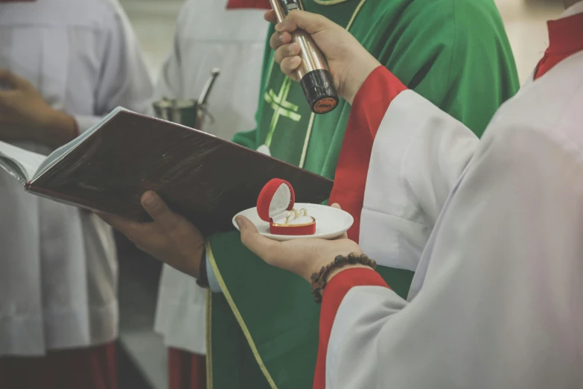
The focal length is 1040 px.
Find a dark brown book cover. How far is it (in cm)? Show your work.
Pixel: (167, 173)
Edges: (33, 179), (330, 182)
Apparent span = sqrt((330 - 33)**2 + (182 - 179)**2) = 297 px
Physical span ~ 32.6 cm
Distance from the camera = focal length * physical span / apparent span = 1040 * 32.6 / 297 = 114.2 cm
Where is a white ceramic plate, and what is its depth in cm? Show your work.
Pixel: (321, 214)
Edges: (233, 222), (354, 220)
Apparent span = sqrt((354 - 233)**2 + (222 - 220)**2) = 121 px
Physical span ~ 12.7 cm
Distance from the camera = focal length * physical span / apparent span = 1040 * 12.7 / 121 = 109.2 cm
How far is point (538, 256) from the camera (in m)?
0.859
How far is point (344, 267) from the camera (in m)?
1.016
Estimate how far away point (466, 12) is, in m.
1.208
